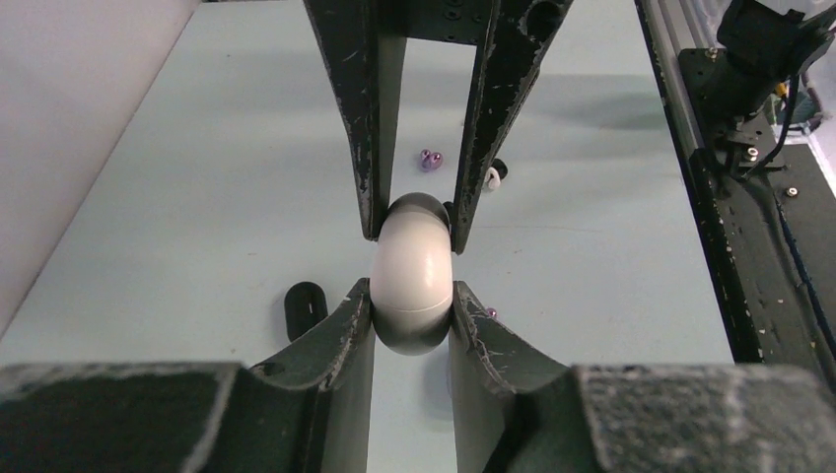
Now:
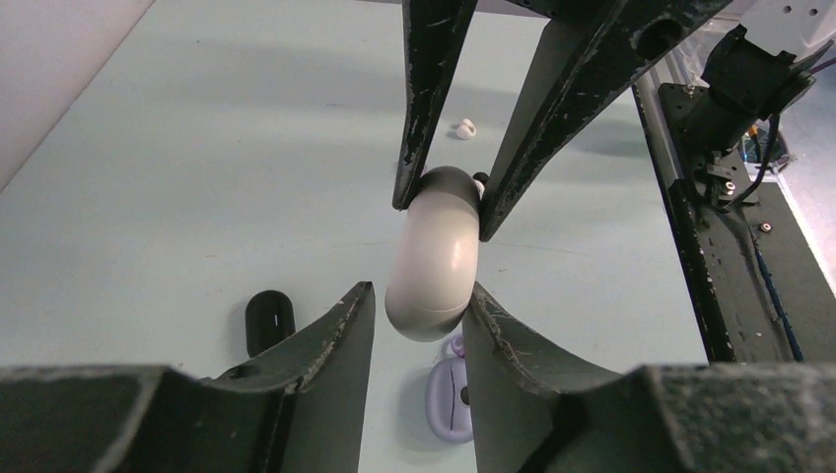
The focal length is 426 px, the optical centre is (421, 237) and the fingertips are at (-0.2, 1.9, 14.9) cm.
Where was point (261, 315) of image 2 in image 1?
[298, 305]
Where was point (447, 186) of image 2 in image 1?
[410, 207]
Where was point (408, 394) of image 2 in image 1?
[431, 371]
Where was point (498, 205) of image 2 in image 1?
[459, 212]
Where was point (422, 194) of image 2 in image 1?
[389, 217]
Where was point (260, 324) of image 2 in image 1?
[297, 312]
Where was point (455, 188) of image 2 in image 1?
[419, 207]
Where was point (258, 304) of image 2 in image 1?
[295, 295]
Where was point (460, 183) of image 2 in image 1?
[423, 202]
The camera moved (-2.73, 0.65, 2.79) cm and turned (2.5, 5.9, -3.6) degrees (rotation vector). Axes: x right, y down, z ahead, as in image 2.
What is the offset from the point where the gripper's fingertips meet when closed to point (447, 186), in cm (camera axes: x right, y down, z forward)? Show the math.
In image 1: (410, 207)
Lens distortion: small
With the camera's turn undone = (410, 207) rotated by (-2.5, -5.9, 3.6) degrees = (367, 223)
Disparity in x = 367 - 447 = -80 px
Pixels from centre = 367 - 421 = -54 px
Depth = (focal length * move right - pixels from centre * move ahead) / disparity = (426 * (-2.73) - (-54) * 2.79) / (-80) = (-1162.98 - (-150.66)) / (-80) = -1012.32 / (-80) = 12.7 cm
Right of the camera = (x - centre x) * depth / focal length = (447 - 421) * 12.7 / 426 = 0.8 cm
Down from the camera = (y - centre y) * depth / focal length = (186 - 237) * 12.7 / 426 = -1.5 cm
From the fingertips = (right, down, depth) - fingertips = (0.8, -1.5, 12.7) - (-0.2, 1.9, 14.9) = (1.0, -3.4, -2.2) cm
Between the fingers? no
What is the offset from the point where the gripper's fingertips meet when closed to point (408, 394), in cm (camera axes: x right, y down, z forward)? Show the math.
In image 1: (431, 371)
Lens distortion: small
With the camera's turn undone = (431, 371) rotated by (-2.5, -5.9, 3.6) degrees = (378, 391)
Disparity in x = 378 - 408 = -30 px
Pixels from centre = 378 - 421 = -43 px
Depth = (focal length * move right - pixels from centre * move ahead) / disparity = (426 * (-2.73) - (-43) * 2.79) / (-30) = (-1162.98 - (-119.97)) / (-30) = -1043.01 / (-30) = 34.8 cm
Right of the camera = (x - centre x) * depth / focal length = (408 - 421) * 34.8 / 426 = -1.1 cm
Down from the camera = (y - centre y) * depth / focal length = (394 - 237) * 34.8 / 426 = 12.8 cm
From the fingertips = (right, down, depth) - fingertips = (-1.1, 12.8, 34.8) - (-0.2, 1.9, 14.9) = (-0.9, 10.9, 19.9) cm
Between the fingers? no
